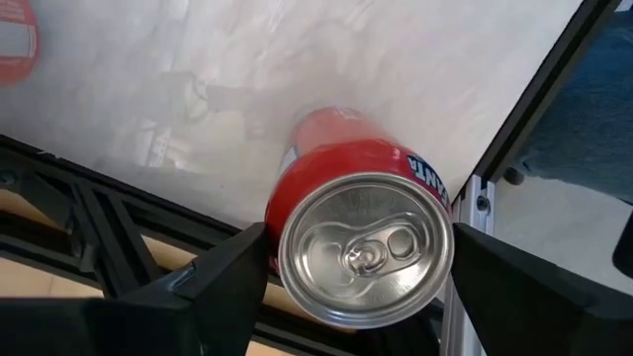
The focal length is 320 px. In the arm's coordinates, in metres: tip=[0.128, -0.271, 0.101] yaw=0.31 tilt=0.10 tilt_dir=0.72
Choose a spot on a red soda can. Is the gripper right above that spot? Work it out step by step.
Red soda can: at (361, 248)
Going straight down, the gripper lands at: (349, 237)
Gap right in the picture ≈ 0.000 m
Gap up in the picture ≈ 0.004 m
Picture right, in the arm's axes = (cos(yaw), sin(yaw)) = (cos(0.31), sin(0.31)) = (0.952, 0.305)
Picture up, in the arm's axes = (-sin(yaw), cos(yaw)) = (-0.305, 0.952)
Move = gap right · picture right + gap up · picture up = 0.000 · (0.952, 0.305) + 0.004 · (-0.305, 0.952) = (-0.001, 0.004) m
New position = tip + move = (0.128, -0.271) + (-0.001, 0.004) = (0.127, -0.267) m
Length of the move = √((-0.001)² + 0.004²) = 0.004 m
Lined up (within 0.02 m)? 0.004 < 0.02, so yes
